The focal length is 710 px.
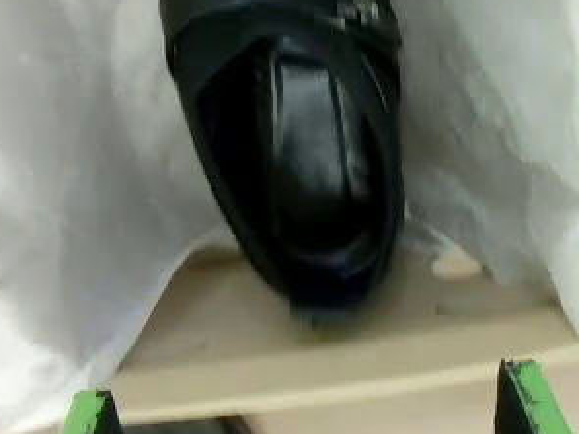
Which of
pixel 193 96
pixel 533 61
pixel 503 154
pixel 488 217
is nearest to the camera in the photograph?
pixel 533 61

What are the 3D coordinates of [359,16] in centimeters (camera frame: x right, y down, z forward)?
(2.4, -6.9, 23.8)

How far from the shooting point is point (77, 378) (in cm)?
26.2

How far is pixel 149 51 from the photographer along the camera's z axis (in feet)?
1.061

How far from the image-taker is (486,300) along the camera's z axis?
283mm

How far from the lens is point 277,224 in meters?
0.277

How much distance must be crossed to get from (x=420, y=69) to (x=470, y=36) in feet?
0.154

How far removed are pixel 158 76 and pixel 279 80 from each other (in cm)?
9.6

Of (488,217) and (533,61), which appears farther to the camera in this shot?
(488,217)

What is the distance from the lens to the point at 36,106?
26.1 centimetres

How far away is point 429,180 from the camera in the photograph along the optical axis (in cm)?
30.9

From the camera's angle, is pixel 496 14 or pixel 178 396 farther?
pixel 178 396

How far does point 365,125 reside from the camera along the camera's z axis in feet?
0.835

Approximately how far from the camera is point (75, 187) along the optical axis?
0.278 meters

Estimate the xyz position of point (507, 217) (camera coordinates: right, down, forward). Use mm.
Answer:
(87, 1, 274)

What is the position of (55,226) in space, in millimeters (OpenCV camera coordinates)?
(-89, 5, 261)

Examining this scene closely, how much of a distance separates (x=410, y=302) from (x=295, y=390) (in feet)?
0.223

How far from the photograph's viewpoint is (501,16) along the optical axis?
8.65 inches

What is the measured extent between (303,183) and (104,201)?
8.9cm

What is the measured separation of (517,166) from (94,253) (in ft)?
0.556

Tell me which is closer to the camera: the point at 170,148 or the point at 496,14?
the point at 496,14

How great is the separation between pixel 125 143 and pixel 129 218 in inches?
1.45

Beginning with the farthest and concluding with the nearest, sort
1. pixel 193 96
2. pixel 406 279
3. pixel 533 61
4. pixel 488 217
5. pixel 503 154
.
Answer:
pixel 406 279
pixel 488 217
pixel 503 154
pixel 193 96
pixel 533 61
